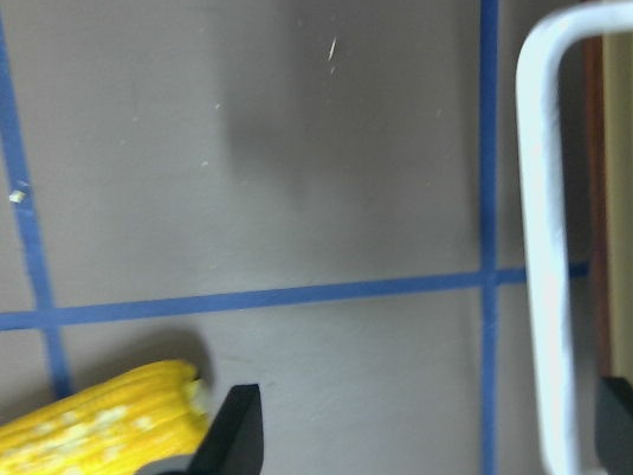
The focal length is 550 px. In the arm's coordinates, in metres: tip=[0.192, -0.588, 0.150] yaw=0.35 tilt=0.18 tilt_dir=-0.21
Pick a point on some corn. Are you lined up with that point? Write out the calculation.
Corn: at (140, 418)
Going straight down, the gripper lands at: (364, 244)
Error right in the picture: about -0.116 m
Error up in the picture: about -0.066 m
Picture right, in the arm's axes = (cos(yaw), sin(yaw)) = (cos(0.35), sin(0.35)) = (0.939, 0.343)
Picture up, in the arm's axes = (-sin(yaw), cos(yaw)) = (-0.343, 0.939)
Move = error right * picture right + error up * picture up = -0.116 * (0.939, 0.343) + (-0.066) * (-0.343, 0.939) = (-0.086, -0.102) m
New position = tip + move = (0.192, -0.588) + (-0.086, -0.102) = (0.106, -0.690) m
Distance to move = sqrt((-0.086)^2 + (-0.102)^2) = 0.133 m
Lined up (within 0.02 m)? 0.133 >= 0.02, so no
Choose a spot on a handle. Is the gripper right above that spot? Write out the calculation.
Handle: at (561, 29)
Going straight down, the gripper lands at: (364, 244)
Error right in the picture: about 0.043 m
Error up in the picture: about 0.103 m
Picture right, in the arm's axes = (cos(yaw), sin(yaw)) = (cos(0.35), sin(0.35)) = (0.939, 0.343)
Picture up, in the arm's axes = (-sin(yaw), cos(yaw)) = (-0.343, 0.939)
Move = error right * picture right + error up * picture up = 0.043 * (0.939, 0.343) + 0.103 * (-0.343, 0.939) = (0.005, 0.111) m
New position = tip + move = (0.192, -0.588) + (0.005, 0.111) = (0.197, -0.477) m
Distance to move = sqrt(0.005^2 + 0.111^2) = 0.111 m
Lined up (within 0.02 m)? 0.111 >= 0.02, so no
